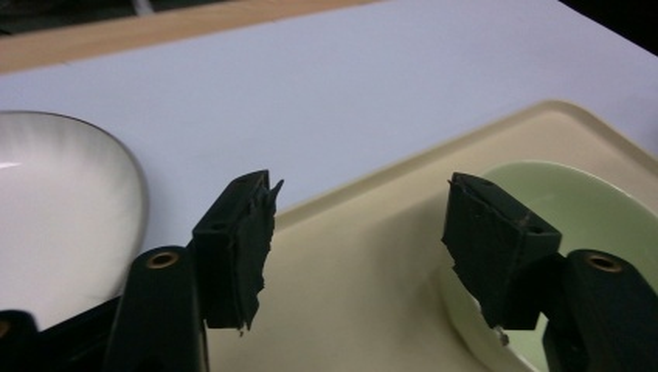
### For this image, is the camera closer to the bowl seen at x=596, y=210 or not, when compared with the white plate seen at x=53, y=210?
yes

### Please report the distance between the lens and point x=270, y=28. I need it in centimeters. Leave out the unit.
35.5

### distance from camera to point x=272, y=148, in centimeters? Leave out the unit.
25.6

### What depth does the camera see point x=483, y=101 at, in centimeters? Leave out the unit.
32.0

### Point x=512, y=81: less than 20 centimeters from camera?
no

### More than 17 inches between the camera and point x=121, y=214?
no

